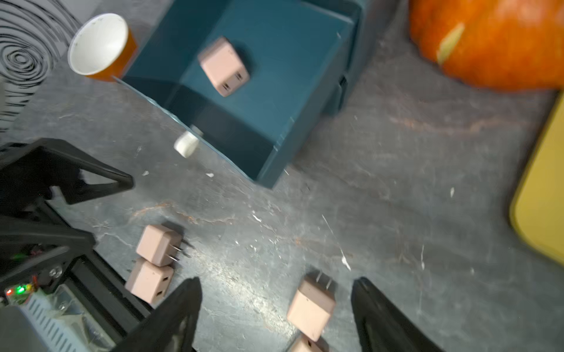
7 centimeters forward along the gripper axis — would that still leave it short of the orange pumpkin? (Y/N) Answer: Y.
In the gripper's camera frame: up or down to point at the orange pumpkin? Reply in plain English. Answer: Nudge it up.
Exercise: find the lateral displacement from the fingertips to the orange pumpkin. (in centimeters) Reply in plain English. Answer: 20 centimeters to the right, roughly.
